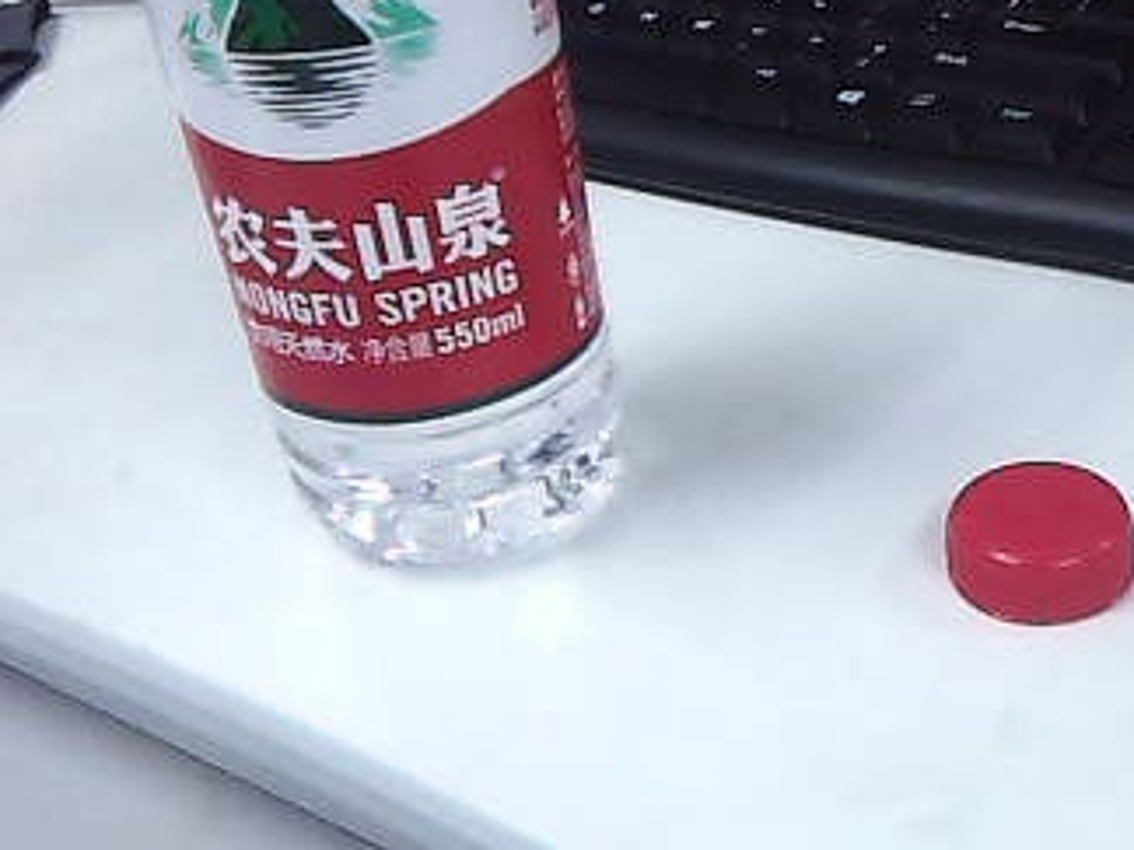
Is the red cap at (1041,533) narrower than 0.56 inches or not?

No.

Would the red cap at (1041,533) need to be nudged right or left to be horizontally centred in the image?

Left.

